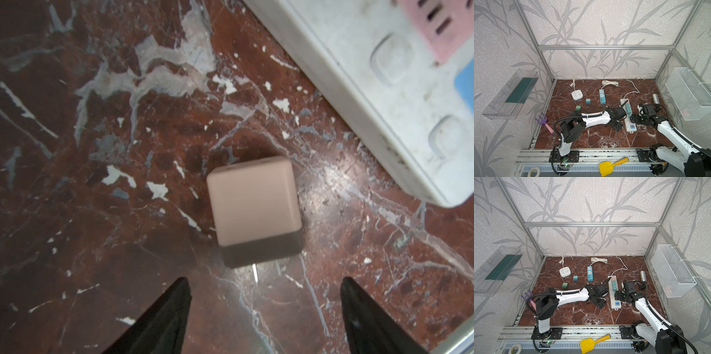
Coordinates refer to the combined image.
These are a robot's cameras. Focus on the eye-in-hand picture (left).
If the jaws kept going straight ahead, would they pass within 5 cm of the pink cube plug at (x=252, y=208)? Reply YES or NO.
YES
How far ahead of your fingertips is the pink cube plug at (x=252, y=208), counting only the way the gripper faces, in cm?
~1.4 cm
